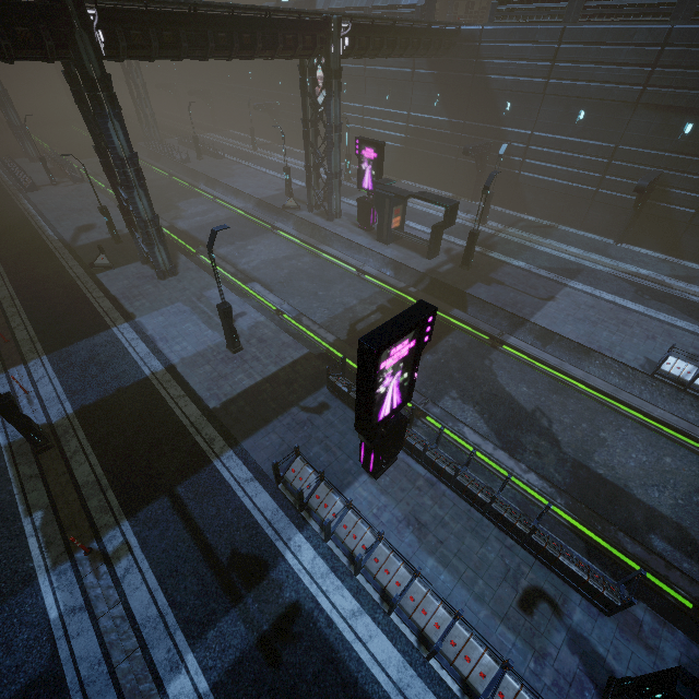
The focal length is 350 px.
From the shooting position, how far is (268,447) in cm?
1248

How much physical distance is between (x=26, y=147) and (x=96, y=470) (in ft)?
152

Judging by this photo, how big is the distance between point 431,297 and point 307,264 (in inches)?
372

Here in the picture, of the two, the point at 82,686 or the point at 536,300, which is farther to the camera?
the point at 536,300

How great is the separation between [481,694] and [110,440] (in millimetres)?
13178

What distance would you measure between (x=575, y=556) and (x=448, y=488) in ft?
12.0

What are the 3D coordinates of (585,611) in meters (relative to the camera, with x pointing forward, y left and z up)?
(9.02, -6.10, -6.75)

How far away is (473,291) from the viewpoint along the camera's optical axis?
20625mm

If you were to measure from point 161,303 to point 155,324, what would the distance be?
2.01 m

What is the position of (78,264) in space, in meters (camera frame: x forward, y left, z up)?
(22.16, 17.21, 5.37)

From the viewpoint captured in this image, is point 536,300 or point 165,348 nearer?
point 165,348

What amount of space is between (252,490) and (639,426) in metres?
15.9

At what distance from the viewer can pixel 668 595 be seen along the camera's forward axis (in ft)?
33.0

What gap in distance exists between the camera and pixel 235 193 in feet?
112

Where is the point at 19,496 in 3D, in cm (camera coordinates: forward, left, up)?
(1101, 1041, -463)

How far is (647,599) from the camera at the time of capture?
998 centimetres

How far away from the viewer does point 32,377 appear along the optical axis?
1487 cm

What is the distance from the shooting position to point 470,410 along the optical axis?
1530cm

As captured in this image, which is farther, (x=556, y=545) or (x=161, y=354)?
(x=161, y=354)

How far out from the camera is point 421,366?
682 inches

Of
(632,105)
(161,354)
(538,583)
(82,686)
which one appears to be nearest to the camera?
(82,686)

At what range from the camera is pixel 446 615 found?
27.3 feet

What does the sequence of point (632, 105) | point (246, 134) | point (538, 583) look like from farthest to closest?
point (246, 134)
point (632, 105)
point (538, 583)
